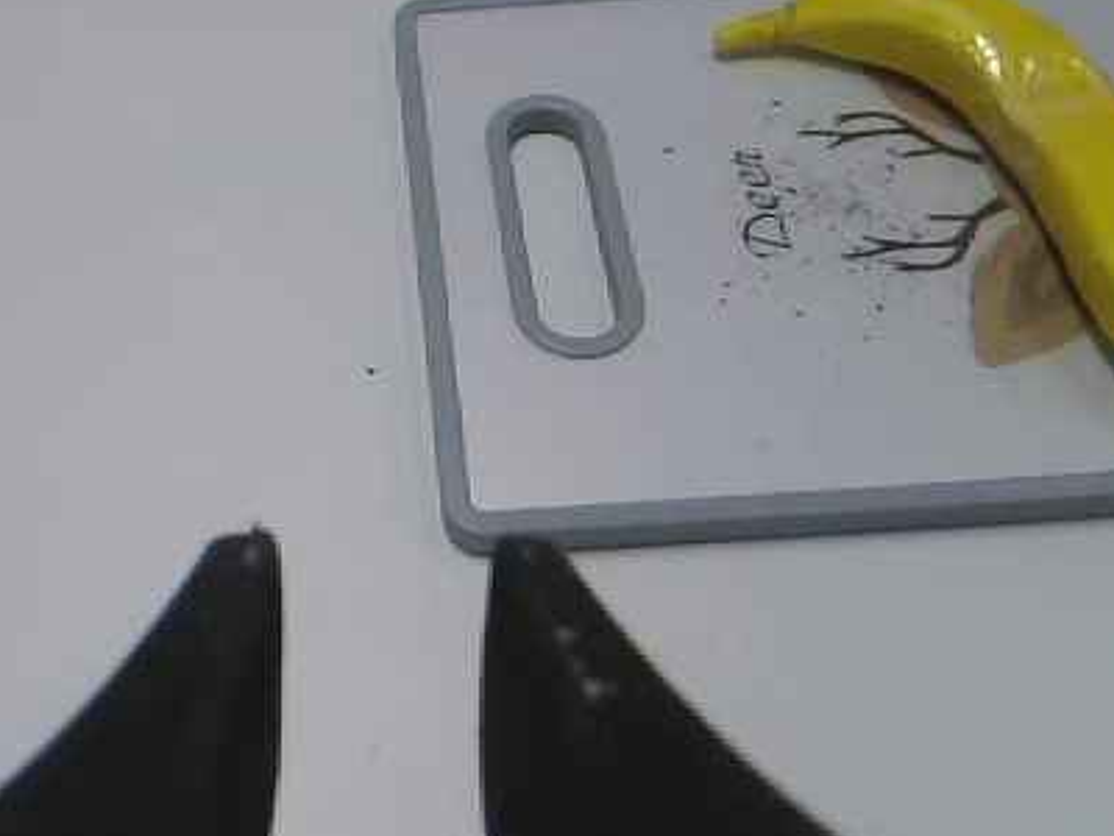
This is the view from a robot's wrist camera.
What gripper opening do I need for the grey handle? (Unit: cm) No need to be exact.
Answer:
4 centimetres.
